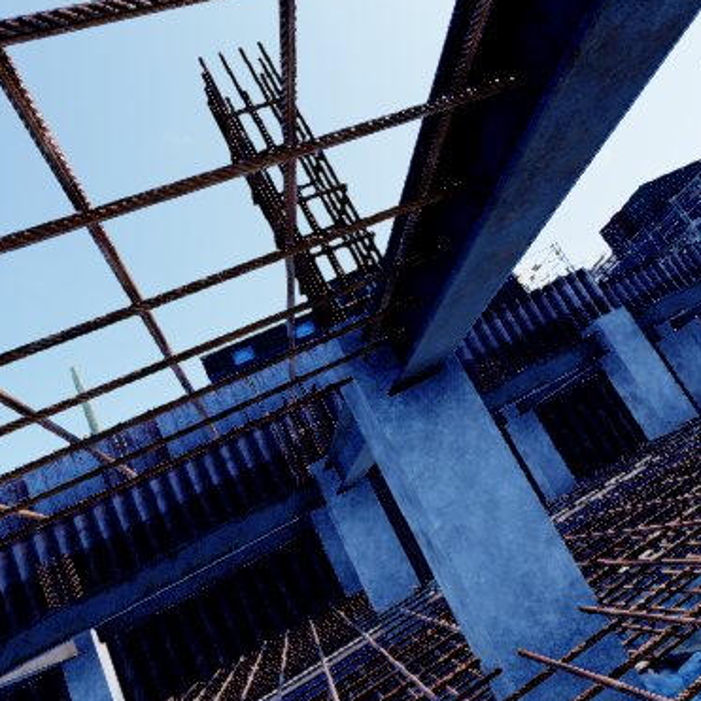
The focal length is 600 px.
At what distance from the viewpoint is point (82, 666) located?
38.8 feet

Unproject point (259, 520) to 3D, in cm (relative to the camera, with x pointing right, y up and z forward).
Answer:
(-114, -221, 830)

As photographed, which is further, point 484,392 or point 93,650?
point 93,650

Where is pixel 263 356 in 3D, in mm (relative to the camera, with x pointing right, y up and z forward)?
(-2905, -124, 21484)

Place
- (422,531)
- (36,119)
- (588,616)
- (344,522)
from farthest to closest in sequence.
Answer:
(344,522)
(422,531)
(588,616)
(36,119)

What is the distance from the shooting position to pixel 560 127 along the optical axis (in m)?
1.35

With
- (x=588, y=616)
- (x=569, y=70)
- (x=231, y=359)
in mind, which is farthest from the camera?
(x=231, y=359)

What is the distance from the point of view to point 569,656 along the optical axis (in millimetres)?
2758

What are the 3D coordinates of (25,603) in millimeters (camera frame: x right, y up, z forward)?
(-7991, -6244, 16418)

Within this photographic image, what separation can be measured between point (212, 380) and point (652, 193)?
90.7 feet

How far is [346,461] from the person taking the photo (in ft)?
23.3

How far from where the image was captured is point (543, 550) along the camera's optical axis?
327 cm

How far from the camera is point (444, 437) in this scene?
3428 mm

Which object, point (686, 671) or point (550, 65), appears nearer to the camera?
point (550, 65)

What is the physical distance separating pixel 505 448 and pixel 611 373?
7.03 metres

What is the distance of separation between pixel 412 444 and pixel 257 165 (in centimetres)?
234

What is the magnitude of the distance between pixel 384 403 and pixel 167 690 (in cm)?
1552

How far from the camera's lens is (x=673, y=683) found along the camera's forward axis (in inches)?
249

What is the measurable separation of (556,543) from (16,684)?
12175 mm

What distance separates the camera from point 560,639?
3.13 metres

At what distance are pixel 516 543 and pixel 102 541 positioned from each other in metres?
16.0

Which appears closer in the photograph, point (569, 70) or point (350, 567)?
point (569, 70)

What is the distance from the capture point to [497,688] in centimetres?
343
